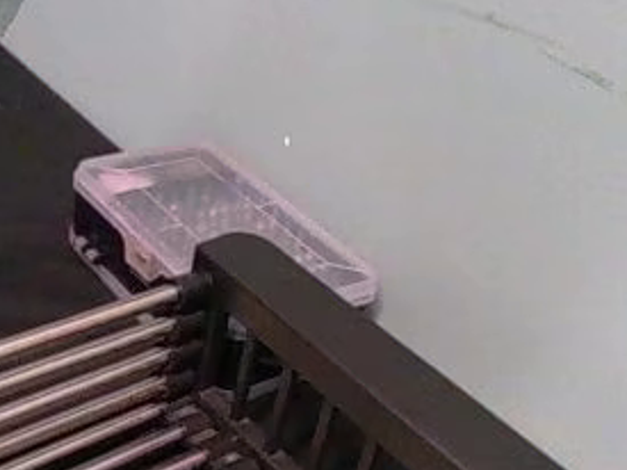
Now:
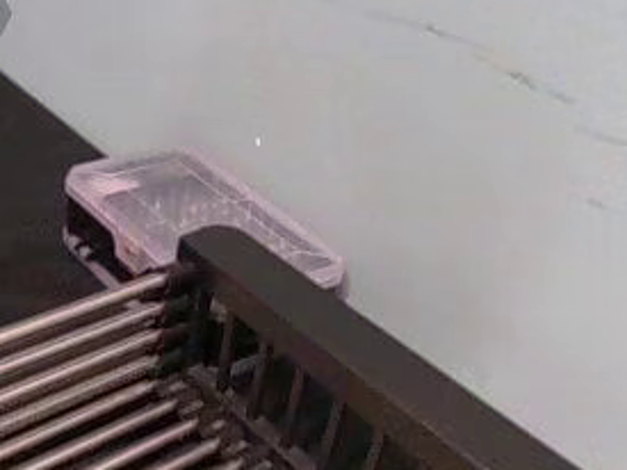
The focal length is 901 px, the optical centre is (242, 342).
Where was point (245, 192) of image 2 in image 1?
[270, 196]
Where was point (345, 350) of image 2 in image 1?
[381, 385]
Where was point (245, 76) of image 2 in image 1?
[274, 68]
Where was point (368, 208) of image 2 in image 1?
[406, 219]
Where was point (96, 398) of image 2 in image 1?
[96, 421]
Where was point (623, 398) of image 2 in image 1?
out of view
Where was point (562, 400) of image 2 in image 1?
[621, 446]
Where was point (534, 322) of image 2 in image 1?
[594, 357]
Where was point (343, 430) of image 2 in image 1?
out of view
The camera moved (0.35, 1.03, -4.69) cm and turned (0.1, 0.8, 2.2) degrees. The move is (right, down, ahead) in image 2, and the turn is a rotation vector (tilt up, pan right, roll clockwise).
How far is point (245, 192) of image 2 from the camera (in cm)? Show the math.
Match in image 1: (270, 196)
Lens distortion: small
Without the rotation = (270, 196) rotated by (-0.1, -0.8, -2.2) degrees = (252, 197)
Parallax in x = 252 − 245 = 7 px, too small to triangulate
Depth ≈ 53.3 cm
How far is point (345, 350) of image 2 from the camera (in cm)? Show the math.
Match in image 1: (381, 385)
Lens distortion: small
Without the rotation = (381, 385) rotated by (-0.1, -0.8, -2.2) degrees = (370, 381)
Parallax in y = 381 − 350 = 31 px
Pixels from centre = 381 − 342 = 39 px
Depth = (focal length × move down − pixels from centre × move ahead) / parallax = (901 × 1.03 − 39 × (-4.69)) / 31 = (928.03 − (-182.91)) / 31 = 1110.94 / 31 = 35.8 cm
